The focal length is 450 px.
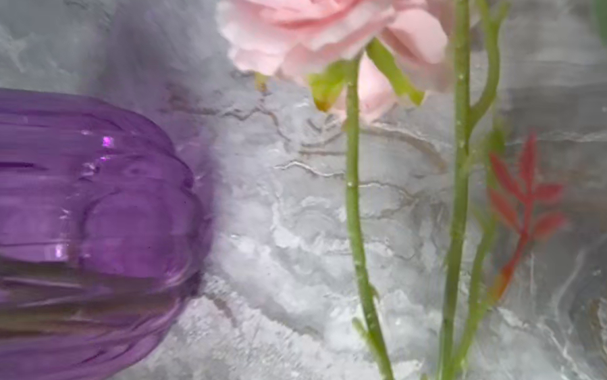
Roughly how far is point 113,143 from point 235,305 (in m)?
0.073

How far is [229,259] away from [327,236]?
0.048 meters

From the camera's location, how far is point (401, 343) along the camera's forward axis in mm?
156

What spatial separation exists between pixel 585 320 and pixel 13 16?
1.123 ft

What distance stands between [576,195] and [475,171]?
0.108 ft

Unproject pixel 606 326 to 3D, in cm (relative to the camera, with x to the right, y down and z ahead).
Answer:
(8.8, 3.8, 11.7)

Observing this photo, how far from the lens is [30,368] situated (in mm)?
183

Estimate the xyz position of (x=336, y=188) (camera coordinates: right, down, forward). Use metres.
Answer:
(0.014, -0.001, 0.175)

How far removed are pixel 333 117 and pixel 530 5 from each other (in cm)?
8.1

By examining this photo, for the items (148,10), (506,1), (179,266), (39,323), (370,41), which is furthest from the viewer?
(148,10)

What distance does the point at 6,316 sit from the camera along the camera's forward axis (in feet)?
0.547

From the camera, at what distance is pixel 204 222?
8.19 inches

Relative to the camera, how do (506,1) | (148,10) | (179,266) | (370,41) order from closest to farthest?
1. (370,41)
2. (506,1)
3. (179,266)
4. (148,10)

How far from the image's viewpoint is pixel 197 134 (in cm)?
21.7

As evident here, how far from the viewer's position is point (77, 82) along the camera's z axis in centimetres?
27.2

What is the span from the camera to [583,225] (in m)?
0.123

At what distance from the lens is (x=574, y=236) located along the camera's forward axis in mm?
124

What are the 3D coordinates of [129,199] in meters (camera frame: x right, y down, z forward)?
(-0.059, 0.003, 0.180)

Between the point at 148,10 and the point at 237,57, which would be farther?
the point at 148,10

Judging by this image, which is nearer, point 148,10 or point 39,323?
point 39,323

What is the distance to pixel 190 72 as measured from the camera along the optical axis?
22.3 cm

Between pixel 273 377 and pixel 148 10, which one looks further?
pixel 148 10

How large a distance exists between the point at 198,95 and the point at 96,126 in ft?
0.167
